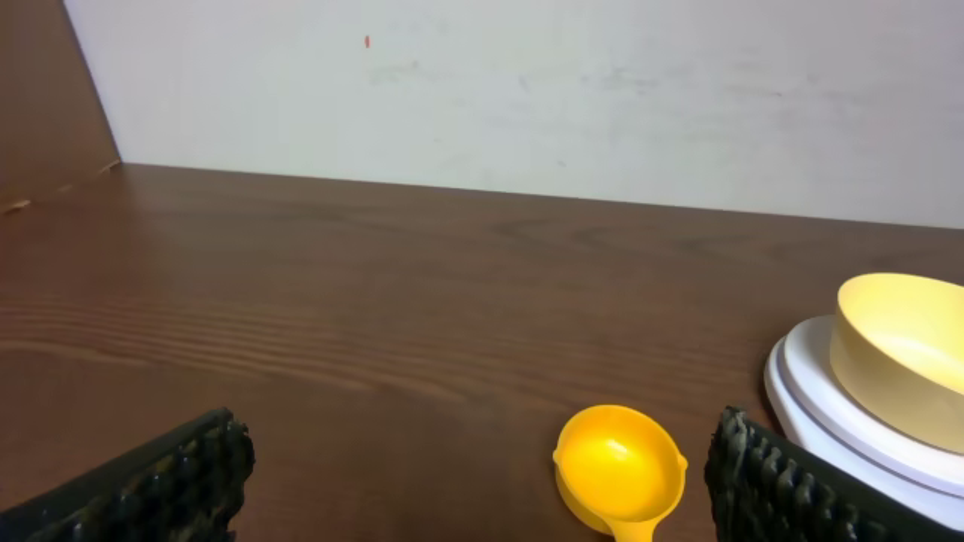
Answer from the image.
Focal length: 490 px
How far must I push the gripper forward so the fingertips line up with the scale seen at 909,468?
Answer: 4.3 inches
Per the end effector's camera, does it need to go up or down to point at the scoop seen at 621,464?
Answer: down
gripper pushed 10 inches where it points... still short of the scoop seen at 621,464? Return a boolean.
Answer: false
